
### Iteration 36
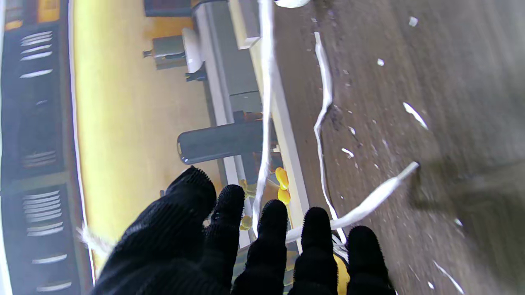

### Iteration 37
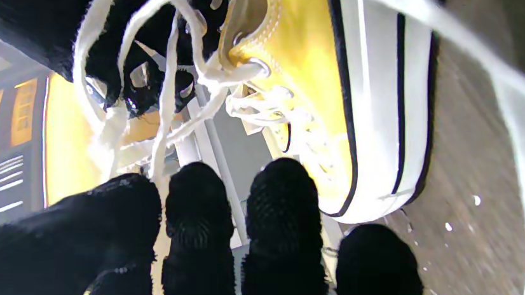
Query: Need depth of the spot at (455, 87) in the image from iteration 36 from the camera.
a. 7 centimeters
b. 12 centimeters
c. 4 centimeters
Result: b. 12 centimeters
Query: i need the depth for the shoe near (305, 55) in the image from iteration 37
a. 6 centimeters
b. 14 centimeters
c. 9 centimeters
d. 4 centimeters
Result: b. 14 centimeters
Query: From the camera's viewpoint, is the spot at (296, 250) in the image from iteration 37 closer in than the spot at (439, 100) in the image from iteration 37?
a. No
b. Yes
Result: b. Yes
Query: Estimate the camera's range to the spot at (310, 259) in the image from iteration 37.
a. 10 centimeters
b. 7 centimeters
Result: a. 10 centimeters
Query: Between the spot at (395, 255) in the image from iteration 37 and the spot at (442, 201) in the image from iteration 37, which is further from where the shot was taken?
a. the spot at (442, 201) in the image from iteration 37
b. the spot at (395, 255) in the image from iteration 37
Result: a. the spot at (442, 201) in the image from iteration 37
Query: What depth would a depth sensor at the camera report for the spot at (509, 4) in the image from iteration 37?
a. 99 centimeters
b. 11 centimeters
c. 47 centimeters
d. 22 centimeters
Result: b. 11 centimeters
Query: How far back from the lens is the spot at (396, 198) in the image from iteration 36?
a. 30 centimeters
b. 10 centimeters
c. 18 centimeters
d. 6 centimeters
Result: c. 18 centimeters
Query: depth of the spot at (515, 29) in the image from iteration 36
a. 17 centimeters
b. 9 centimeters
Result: b. 9 centimeters
